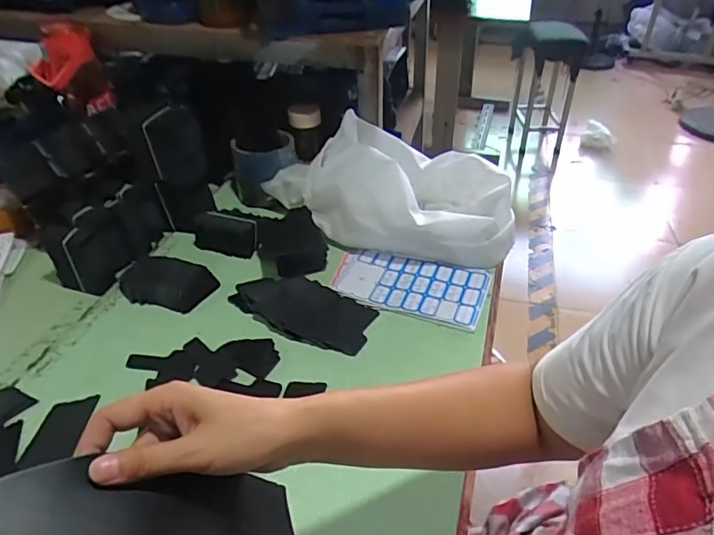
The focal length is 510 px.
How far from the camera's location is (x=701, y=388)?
225 mm

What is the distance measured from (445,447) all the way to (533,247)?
69.62 inches

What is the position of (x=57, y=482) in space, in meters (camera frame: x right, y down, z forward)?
(-0.169, 0.122, 0.303)

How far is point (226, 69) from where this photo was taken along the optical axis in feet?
2.783

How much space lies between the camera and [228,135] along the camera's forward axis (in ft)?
3.030

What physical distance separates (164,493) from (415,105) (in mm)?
1139

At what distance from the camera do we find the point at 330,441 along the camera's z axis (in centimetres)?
35.2

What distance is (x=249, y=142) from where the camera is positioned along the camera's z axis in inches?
36.13

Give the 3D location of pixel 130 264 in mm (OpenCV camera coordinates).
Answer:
(-327, -5, 766)

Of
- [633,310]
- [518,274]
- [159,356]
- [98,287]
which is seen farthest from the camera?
[518,274]

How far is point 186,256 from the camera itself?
0.769 meters

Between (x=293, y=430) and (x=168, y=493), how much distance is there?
0.282 feet

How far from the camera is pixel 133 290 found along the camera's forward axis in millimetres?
736

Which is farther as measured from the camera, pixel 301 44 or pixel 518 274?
pixel 518 274

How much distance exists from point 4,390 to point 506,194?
2.343 ft

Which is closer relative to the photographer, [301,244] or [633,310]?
[633,310]

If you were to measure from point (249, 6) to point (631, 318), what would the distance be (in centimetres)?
67.7

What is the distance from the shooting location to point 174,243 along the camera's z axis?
825 millimetres

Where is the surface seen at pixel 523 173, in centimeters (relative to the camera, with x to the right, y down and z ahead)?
(85.3, -48.2, 257.2)

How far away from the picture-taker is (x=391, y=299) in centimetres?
71.3

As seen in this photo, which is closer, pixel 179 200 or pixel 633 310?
pixel 633 310

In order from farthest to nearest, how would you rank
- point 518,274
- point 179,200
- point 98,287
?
point 518,274
point 179,200
point 98,287

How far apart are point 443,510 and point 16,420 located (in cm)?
46.8
